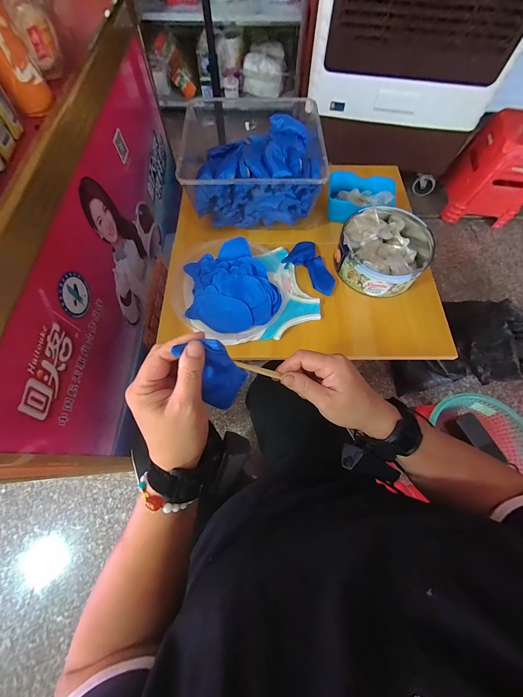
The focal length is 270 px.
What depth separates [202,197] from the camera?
57.8 cm

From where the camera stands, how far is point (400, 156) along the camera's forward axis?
1.16 m

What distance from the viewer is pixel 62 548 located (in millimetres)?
771

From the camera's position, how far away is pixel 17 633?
0.69m

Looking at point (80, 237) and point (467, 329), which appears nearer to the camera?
point (80, 237)

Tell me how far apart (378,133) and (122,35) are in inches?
36.65

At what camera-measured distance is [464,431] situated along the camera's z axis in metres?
0.64

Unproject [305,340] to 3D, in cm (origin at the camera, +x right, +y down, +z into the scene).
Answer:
(8.9, -1.6, 54.3)

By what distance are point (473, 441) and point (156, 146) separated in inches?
49.17

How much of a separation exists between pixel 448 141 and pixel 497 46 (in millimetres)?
281

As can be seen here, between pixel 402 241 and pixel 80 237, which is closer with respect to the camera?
pixel 80 237

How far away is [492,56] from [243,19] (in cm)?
109.4

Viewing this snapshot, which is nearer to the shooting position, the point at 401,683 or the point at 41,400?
the point at 401,683

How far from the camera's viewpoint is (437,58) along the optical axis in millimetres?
882

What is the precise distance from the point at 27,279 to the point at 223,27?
1679mm

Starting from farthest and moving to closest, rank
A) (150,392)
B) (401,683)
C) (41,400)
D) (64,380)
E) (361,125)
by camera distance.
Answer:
(361,125) > (64,380) > (41,400) > (150,392) > (401,683)

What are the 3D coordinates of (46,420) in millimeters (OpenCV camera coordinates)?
(-378, 128, 471)

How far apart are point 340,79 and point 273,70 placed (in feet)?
1.98

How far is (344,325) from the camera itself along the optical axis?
0.55 metres

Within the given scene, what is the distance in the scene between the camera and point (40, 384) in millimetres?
453

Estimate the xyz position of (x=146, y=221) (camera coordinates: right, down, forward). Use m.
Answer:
(-0.356, -0.391, 0.825)

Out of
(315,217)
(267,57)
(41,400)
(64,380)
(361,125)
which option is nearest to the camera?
(41,400)

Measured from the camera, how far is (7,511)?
0.81 meters
